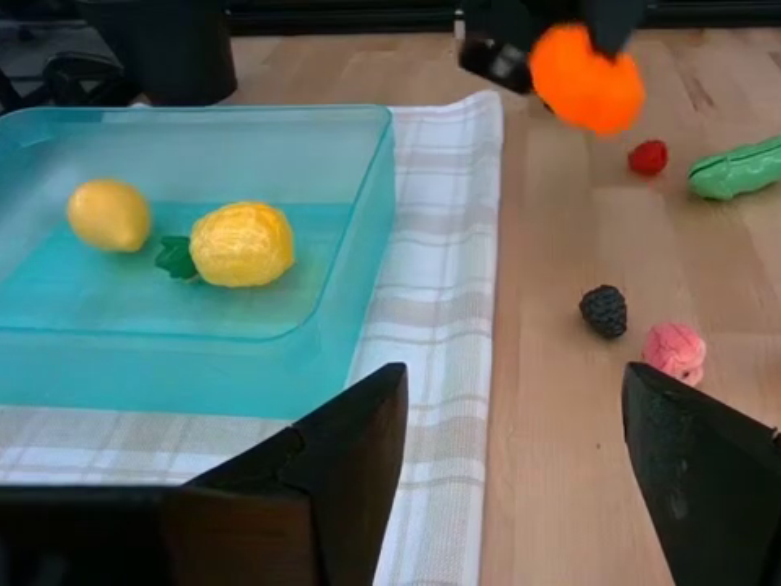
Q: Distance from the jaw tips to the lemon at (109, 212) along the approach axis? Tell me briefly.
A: 8.2 inches.
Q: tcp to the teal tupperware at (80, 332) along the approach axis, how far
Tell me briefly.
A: The teal tupperware is 3.4 inches ahead.
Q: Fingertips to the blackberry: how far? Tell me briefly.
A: About 6.5 inches straight-line.
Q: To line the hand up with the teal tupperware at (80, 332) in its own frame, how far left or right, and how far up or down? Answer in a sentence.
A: The gripper should go 6.3 inches to the left and 1.0 inches down.
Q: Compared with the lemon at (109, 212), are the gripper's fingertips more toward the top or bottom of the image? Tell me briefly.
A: The gripper's fingertips are nearer the bottom of the image than the lemon at (109, 212).
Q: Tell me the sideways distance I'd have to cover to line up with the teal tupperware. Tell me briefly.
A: Approximately 6.3 inches to the left.
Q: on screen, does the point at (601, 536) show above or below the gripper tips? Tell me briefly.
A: The point at (601, 536) appears below the gripper tips in the photo.
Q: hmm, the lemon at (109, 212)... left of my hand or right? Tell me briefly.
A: I'd say left.
